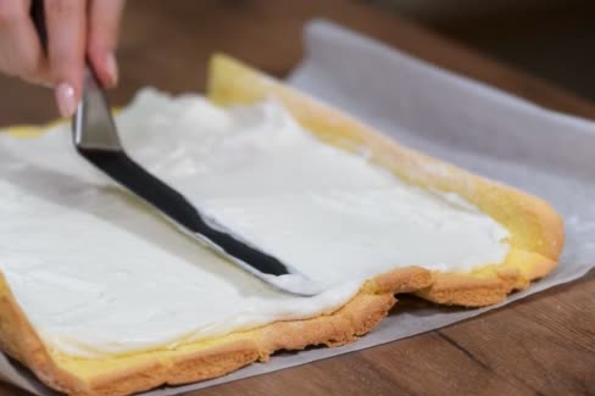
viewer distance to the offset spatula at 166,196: 31.9 inches
